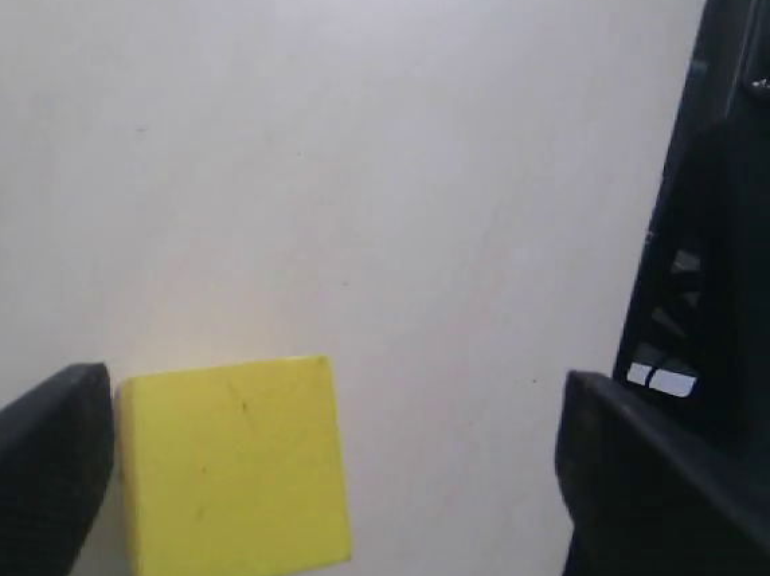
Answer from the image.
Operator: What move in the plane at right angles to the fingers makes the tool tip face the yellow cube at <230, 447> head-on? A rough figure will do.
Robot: 0.03 meters to the left and 0.05 meters down.
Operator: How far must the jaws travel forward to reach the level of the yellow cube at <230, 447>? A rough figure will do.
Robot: 0.05 meters.
